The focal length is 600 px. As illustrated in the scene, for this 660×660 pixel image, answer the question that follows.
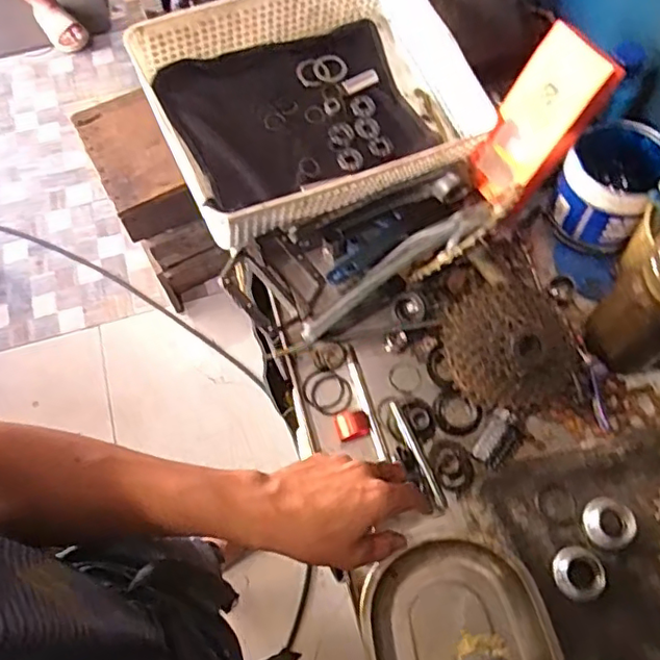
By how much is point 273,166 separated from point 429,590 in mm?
470

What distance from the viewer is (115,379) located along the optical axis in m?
1.58

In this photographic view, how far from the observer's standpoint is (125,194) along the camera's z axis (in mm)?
1256

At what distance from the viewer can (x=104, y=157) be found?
4.280 feet

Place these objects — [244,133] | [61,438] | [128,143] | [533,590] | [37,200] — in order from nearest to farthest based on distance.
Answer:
1. [61,438]
2. [533,590]
3. [244,133]
4. [128,143]
5. [37,200]

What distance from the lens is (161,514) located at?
41.9cm

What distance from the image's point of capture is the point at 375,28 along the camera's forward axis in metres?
0.74

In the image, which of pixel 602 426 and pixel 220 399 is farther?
pixel 220 399

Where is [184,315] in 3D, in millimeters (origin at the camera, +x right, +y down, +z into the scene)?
(-382, -37, 1583)

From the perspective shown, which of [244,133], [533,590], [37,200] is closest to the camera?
[533,590]

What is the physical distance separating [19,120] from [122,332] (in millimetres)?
852

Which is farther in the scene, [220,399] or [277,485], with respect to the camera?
[220,399]

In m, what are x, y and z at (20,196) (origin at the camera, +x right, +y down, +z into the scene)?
(-0.916, -0.396, 1.779)

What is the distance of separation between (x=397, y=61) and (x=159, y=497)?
0.59 m

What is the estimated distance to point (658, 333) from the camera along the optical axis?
515 mm

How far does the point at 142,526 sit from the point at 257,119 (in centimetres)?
47.2

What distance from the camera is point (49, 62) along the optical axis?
1.93 meters

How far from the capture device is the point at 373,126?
70.8 cm

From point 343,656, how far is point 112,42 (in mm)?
1857

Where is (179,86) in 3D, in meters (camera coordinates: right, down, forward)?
(-0.171, -0.276, 0.682)

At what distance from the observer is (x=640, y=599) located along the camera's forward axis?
53.0 centimetres

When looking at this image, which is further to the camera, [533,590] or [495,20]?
[495,20]

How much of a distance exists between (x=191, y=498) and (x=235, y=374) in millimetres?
1135
